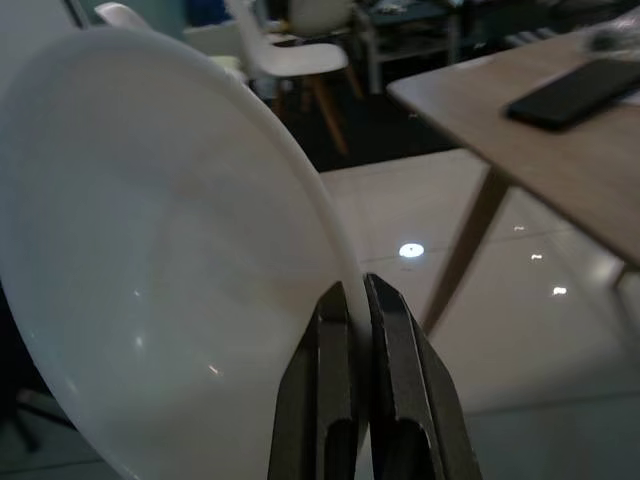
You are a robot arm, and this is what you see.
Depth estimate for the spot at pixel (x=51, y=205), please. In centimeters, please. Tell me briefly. Roughly 13.7 cm from the viewpoint.
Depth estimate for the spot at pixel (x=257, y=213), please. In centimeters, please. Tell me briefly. It's about 11.7 cm away.
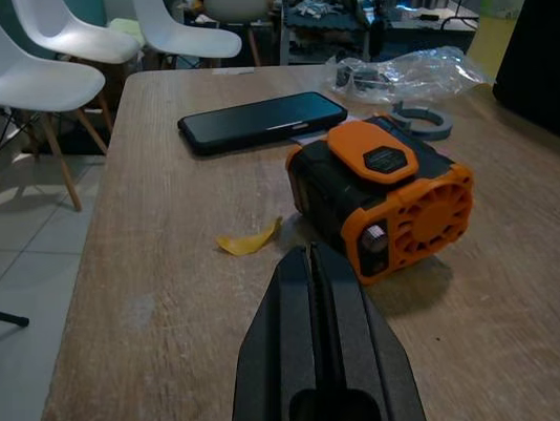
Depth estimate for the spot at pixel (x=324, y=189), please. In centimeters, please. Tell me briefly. Roughly 24.4 cm from the viewpoint.
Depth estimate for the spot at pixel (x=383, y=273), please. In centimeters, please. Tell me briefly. It's about 24.7 cm away.
